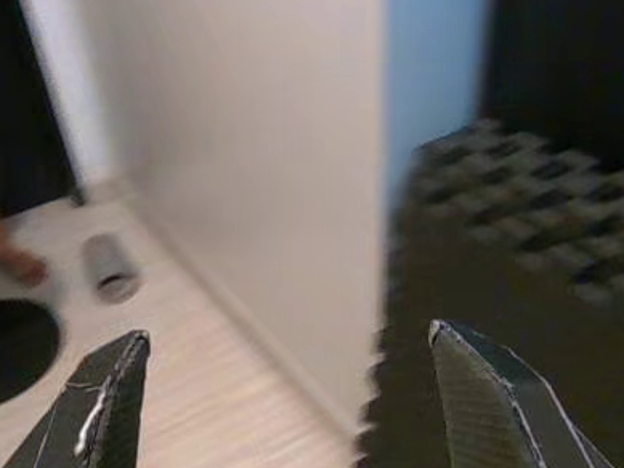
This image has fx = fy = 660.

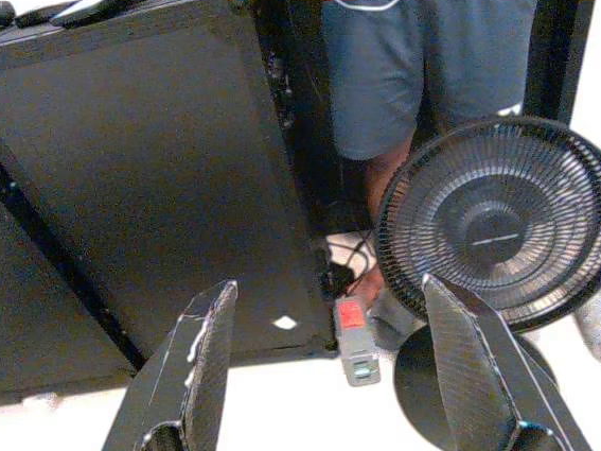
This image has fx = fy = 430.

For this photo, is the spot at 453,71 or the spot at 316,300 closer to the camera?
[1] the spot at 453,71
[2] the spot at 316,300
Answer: 1
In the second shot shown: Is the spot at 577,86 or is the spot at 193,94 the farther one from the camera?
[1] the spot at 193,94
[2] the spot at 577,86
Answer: 2
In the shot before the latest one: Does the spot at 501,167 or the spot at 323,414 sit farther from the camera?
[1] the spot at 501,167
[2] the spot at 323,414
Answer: 2
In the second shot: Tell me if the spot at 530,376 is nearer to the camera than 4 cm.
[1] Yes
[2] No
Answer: 2
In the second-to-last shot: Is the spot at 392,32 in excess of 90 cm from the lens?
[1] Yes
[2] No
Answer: 2
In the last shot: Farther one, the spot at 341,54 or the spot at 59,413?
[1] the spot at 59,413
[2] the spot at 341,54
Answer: 1
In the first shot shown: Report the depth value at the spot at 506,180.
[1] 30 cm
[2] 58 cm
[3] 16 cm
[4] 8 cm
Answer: 2
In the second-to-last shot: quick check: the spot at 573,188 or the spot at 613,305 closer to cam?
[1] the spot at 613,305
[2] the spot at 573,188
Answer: 1
